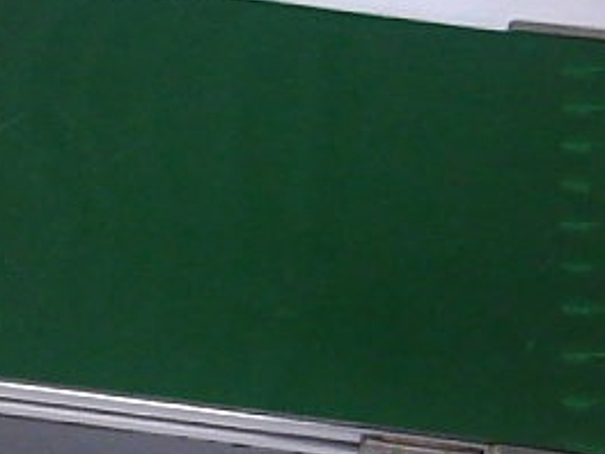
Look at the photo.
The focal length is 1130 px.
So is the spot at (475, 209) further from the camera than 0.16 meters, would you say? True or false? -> True
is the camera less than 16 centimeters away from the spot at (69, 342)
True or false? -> False
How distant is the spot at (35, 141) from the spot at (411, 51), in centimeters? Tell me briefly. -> Measured in 3D, the distance from the spot at (411, 51) to the spot at (35, 141) is 12.4 centimeters.
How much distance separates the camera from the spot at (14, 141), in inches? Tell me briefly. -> The spot at (14, 141) sits 13.7 inches from the camera.
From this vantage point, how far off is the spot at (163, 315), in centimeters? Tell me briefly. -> The spot at (163, 315) has a depth from the camera of 31.7 centimeters.
